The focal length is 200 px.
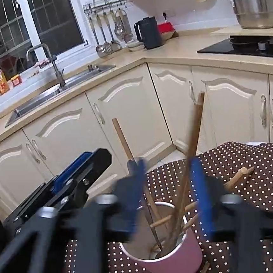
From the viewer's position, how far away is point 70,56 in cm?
149.6

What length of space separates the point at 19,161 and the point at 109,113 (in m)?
0.648

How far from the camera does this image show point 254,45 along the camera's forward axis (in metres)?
0.665

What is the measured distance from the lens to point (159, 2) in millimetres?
1507

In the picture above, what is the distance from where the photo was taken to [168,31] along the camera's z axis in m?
1.481

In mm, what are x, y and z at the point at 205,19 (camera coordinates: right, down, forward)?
(499, -881, 1224)

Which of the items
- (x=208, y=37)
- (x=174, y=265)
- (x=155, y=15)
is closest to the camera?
(x=174, y=265)

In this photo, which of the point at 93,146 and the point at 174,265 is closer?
the point at 174,265

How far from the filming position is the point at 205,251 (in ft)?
0.806

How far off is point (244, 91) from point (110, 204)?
73.9 cm

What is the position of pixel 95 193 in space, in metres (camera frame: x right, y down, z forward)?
(-0.302, 0.404, 1.337)

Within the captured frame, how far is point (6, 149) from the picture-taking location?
0.959 metres

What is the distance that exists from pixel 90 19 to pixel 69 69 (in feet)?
1.511

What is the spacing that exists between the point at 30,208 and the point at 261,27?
3.036 feet

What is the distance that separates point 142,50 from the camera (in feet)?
4.693

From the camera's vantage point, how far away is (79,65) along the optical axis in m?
1.539

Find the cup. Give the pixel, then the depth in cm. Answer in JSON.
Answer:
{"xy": [174, 261], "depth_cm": 17.8}

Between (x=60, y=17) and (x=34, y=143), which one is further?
(x=60, y=17)
